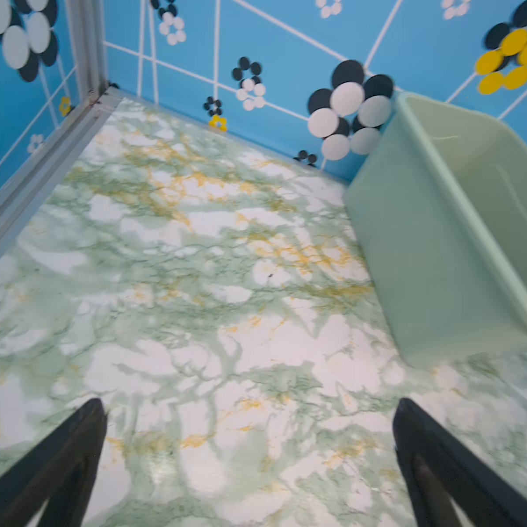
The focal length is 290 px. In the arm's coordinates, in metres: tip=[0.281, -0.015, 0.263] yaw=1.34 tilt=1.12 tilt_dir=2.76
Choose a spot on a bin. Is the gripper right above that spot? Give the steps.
Bin: pixel (497, 271)
Where the gripper would land: (166, 456)
Error right in the picture ≈ 0.265 m
Error up in the picture ≈ 0.128 m
Picture right, in the arm's axes = (cos(yaw), sin(yaw)) = (cos(1.34), sin(1.34)) = (0.229, 0.973)
Picture up, in the arm's axes = (-sin(yaw), cos(yaw)) = (-0.973, 0.229)
Move = error right * picture right + error up * picture up = 0.265 * (0.229, 0.973) + 0.128 * (-0.973, 0.229) = (-0.064, 0.287) m
New position = tip + move = (0.281, -0.015) + (-0.064, 0.287) = (0.217, 0.272) m
Distance to move = sqrt((-0.064)^2 + 0.287^2) = 0.294 m
Lined up (within 0.02 m)? 0.294 >= 0.02, so no
